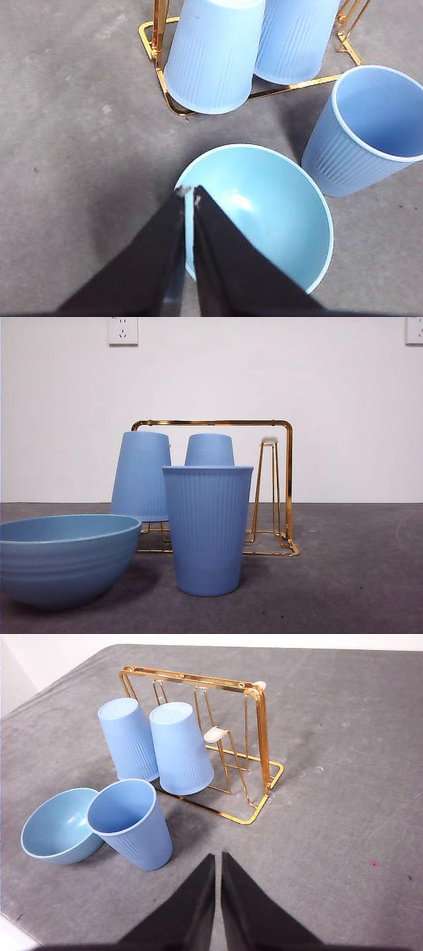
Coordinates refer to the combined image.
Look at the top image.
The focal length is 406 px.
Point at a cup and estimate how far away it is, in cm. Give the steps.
Location: (344, 160)
Opposite edges: (341, 75), (389, 175)
Span in the image = sqrt((389 - 341)**2 + (175 - 75)**2) = 111 px
Real span ~ 8.3 cm
Distance from the camera = focal length * real span / span in the image = 406 * 8.3 / 111 = 30.4 cm
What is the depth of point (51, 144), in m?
0.37
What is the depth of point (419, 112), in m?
0.32
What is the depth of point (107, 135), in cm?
38.6
